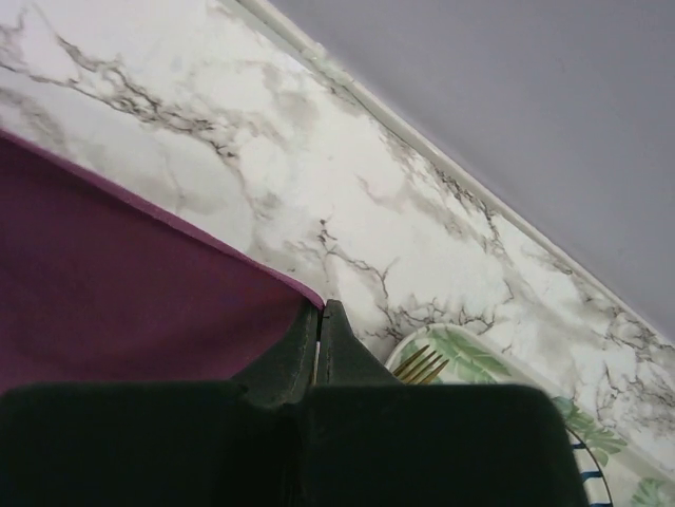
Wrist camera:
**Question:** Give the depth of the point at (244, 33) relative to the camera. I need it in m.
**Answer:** 0.242

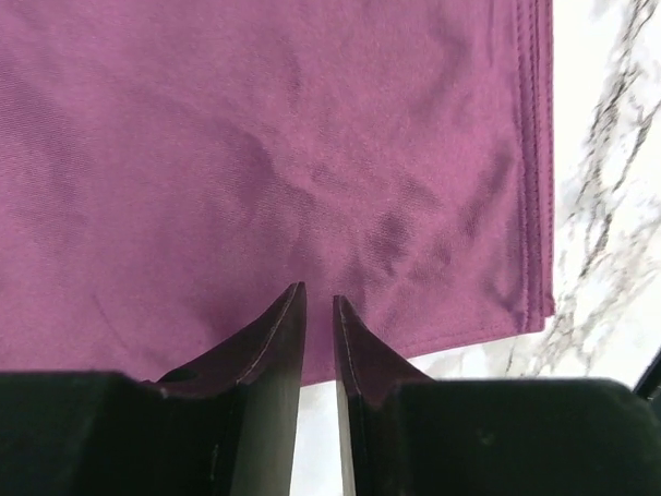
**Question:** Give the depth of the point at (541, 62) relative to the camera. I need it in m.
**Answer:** 0.162

